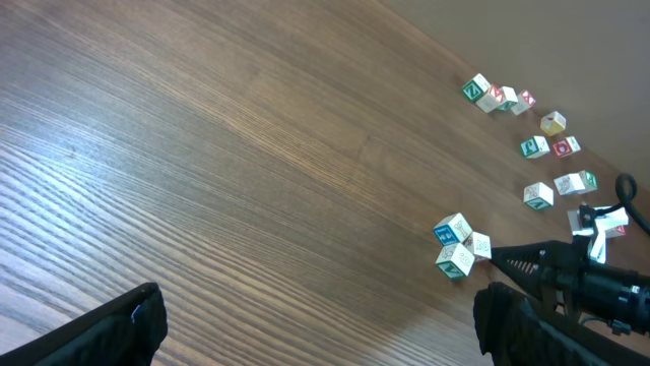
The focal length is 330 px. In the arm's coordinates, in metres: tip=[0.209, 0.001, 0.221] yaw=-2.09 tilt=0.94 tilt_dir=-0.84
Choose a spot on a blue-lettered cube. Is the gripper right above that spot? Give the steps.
Blue-lettered cube: pixel (452, 230)
Spot straight below the gripper: (220, 318)
Gap right in the picture: about 0.259 m
Gap up in the picture: about 0.104 m
Picture right, in the arm's axes = (cos(yaw), sin(yaw)) = (cos(-2.09), sin(-2.09)) = (-0.496, -0.868)
Picture up, in the arm's axes = (-sin(yaw), cos(yaw)) = (0.868, -0.496)
Move = gap right * picture right + gap up * picture up = 0.259 * (-0.496, -0.868) + 0.104 * (0.868, -0.496) = (-0.038, -0.276) m
Target = tip + move = (0.209, 0.001) + (-0.038, -0.276) = (0.171, -0.275) m
Distance to move = sqrt((-0.038)^2 + (-0.276)^2) = 0.279 m
Lined up (within 0.02 m)? 0.279 >= 0.02, so no
